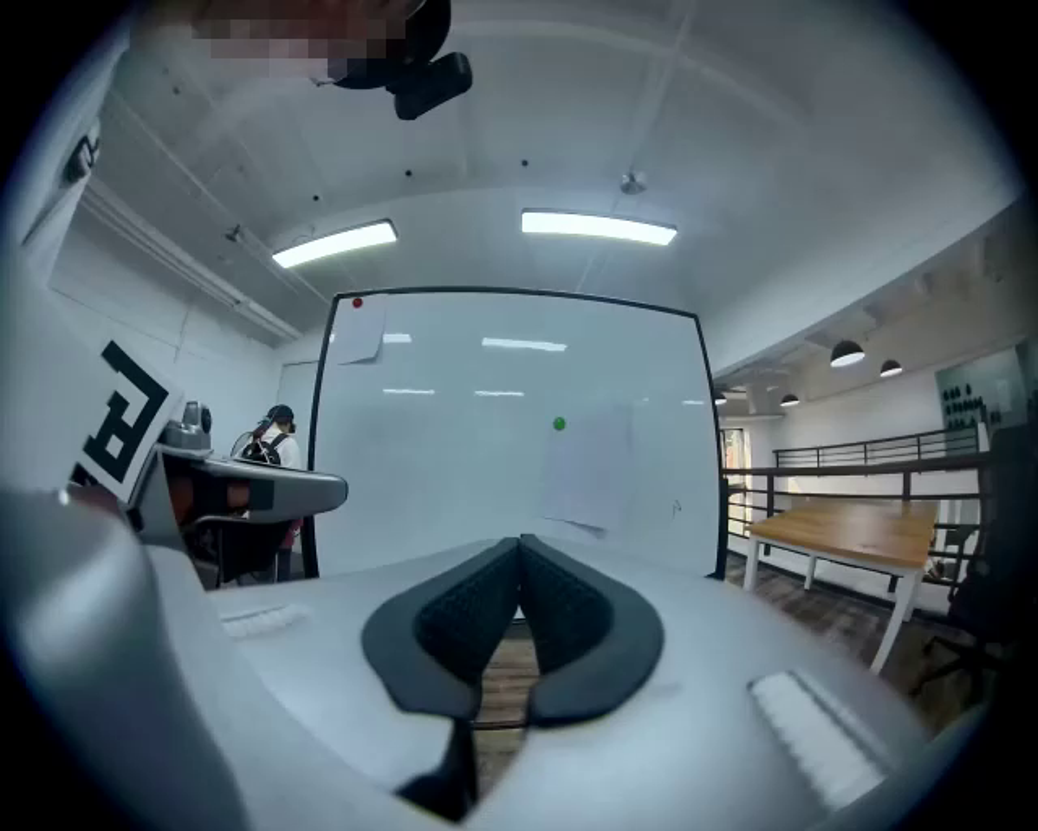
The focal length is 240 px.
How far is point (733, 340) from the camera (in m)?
2.62
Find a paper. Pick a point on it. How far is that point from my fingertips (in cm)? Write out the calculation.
Where the fingertips would meet: at (503, 527), depth: about 10.7 cm
Paper: at (589, 463), depth: about 58.0 cm
Ahead = object depth - fingertip depth = 58.0 - 10.7 = 47.3 cm
Right of the fingertips: about 18.0 cm
Down from the fingertips: about 7.1 cm
Distance = sqrt(ahead^2 + right^2 + down^2) = sqrt(47.3^2 + 18.0^2 + 7.1^2) = 51.1 cm
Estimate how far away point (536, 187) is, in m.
1.65
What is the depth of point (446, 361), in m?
0.59
